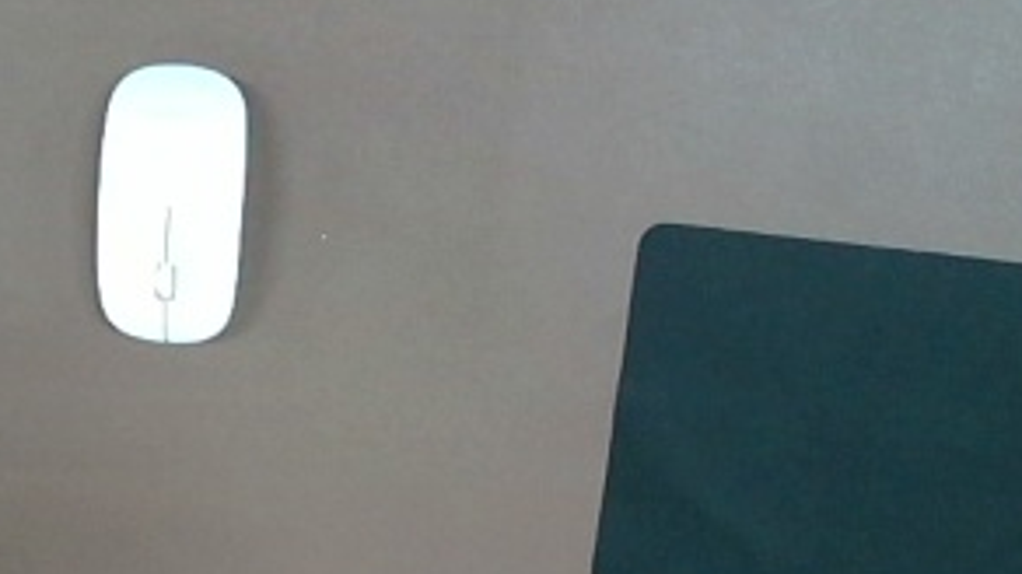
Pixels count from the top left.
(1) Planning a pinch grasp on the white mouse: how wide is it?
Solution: About 6.0 cm.
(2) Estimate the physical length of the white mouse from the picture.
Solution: About 11.3 cm.
